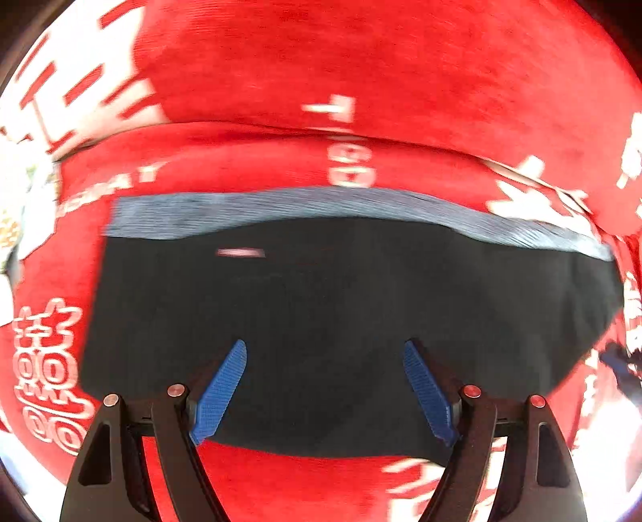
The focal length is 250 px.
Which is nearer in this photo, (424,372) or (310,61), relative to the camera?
(424,372)

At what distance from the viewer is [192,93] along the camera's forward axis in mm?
130

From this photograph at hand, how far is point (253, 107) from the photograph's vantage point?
0.14 meters

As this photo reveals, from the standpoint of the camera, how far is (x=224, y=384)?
0.09 meters

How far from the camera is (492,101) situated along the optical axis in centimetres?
11.4

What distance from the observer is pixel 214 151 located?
16.3 cm

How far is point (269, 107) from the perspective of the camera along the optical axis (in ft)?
0.48

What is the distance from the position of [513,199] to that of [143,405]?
0.966 ft

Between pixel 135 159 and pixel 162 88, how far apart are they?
0.217ft

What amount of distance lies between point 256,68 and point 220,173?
3.18 inches

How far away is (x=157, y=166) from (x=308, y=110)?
0.420ft

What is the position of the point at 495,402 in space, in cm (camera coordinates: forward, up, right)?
(5.7, -4.1, 5.5)

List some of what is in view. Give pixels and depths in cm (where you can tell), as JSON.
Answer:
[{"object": "red sofa cover", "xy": [361, 72], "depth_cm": 11.7}, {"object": "pants", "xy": [345, 313]}]

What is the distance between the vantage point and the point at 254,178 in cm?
16.8

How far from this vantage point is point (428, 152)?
0.18 m

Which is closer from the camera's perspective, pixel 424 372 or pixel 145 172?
pixel 424 372

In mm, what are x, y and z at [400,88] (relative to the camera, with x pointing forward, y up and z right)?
(123, 121, 51)

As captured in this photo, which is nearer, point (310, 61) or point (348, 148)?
point (310, 61)
